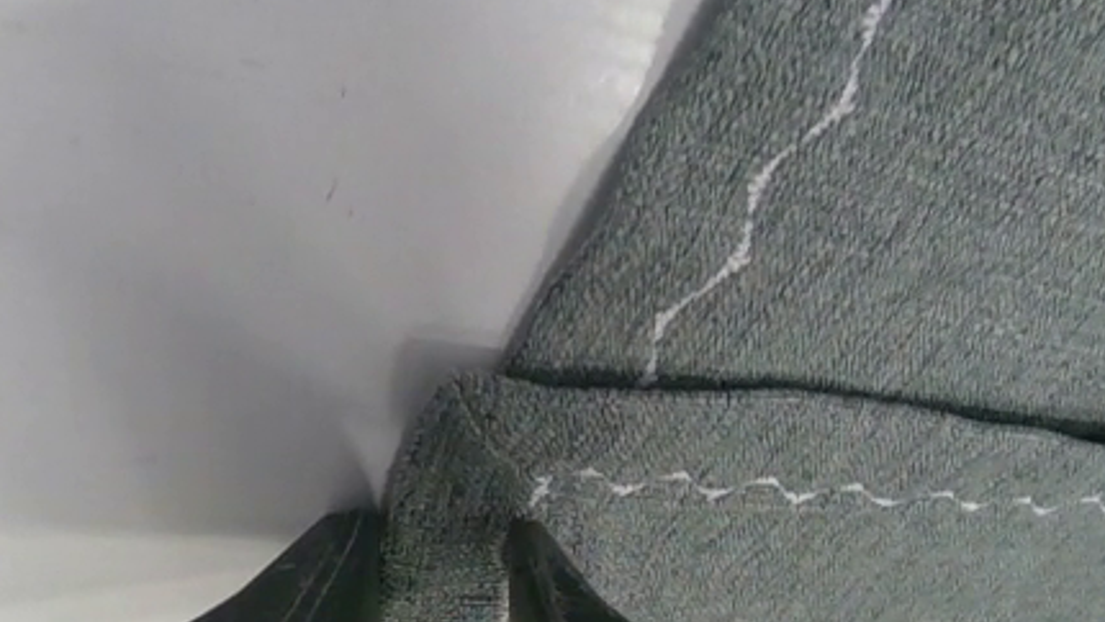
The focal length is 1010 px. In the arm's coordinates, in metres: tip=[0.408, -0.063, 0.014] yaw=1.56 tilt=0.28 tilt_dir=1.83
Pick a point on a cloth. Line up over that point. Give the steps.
Cloth: at (885, 397)
Where the gripper would land: (439, 526)
Gap right in the image ~ 0.076 m
Gap up in the image ~ 0.004 m
Image right, in the arm's axes = (cos(yaw), sin(yaw)) = (cos(1.56), sin(1.56)) = (0.011, 1.000)
Image up, in the arm's axes = (-sin(yaw), cos(yaw)) = (-1.000, 0.011)
Move = gap right * image right + gap up * image up = 0.076 * (0.011, 1.000) + 0.004 * (-1.000, 0.011) = (-0.003, 0.076) m
New position = tip + move = (0.408, -0.063) + (-0.003, 0.076) = (0.405, 0.013) m
Distance to move = sqrt((-0.003)**2 + 0.076**2) = 0.076 m
Lined up before moving (within 0.02 m)? 0.076 >= 0.02, so no
